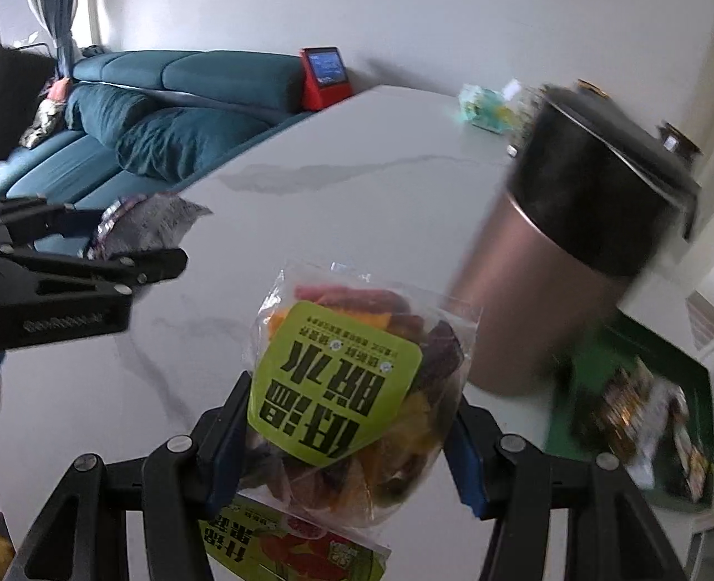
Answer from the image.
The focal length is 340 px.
<question>distance camera the spot at pixel (x=246, y=560)
A rough figure will do.</question>
<answer>9cm</answer>
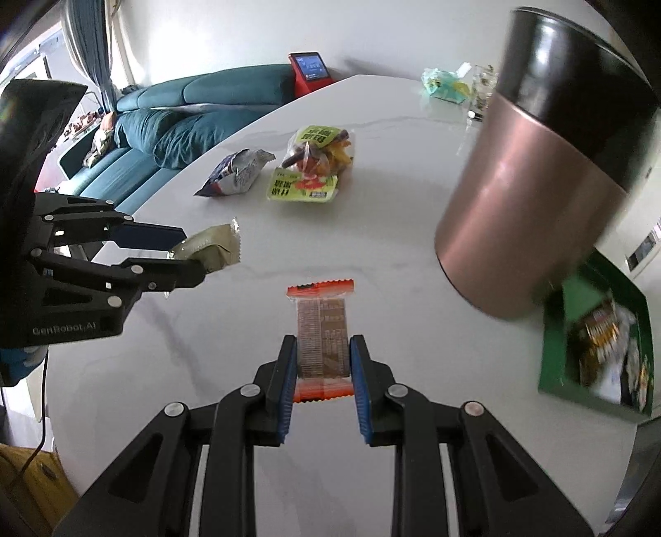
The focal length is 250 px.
<question>distance camera the spot at pixel (x=431, y=451)
A rough figure will do.</question>
<answer>5cm</answer>
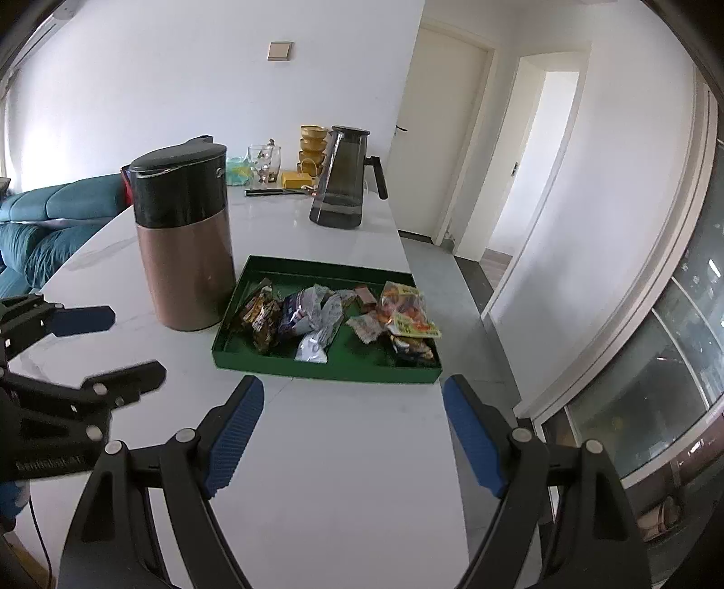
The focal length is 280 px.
<question>distance camera the spot at pixel (x=468, y=307)
A rough figure will do.</question>
<answer>189cm</answer>
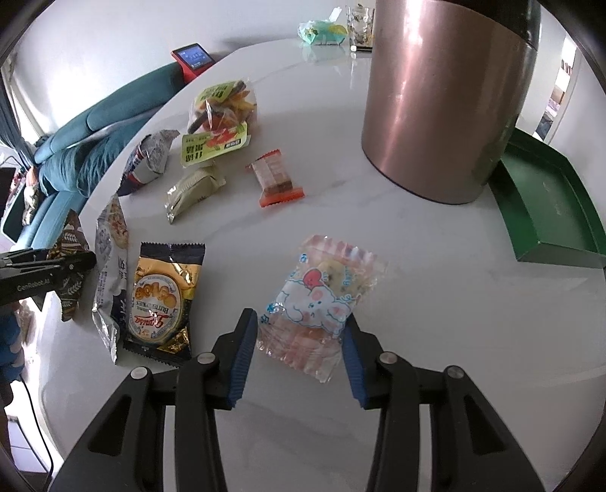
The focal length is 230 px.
<question>distance camera the spot at pixel (x=157, y=254)
A rough figure will do.</question>
<answer>15cm</answer>
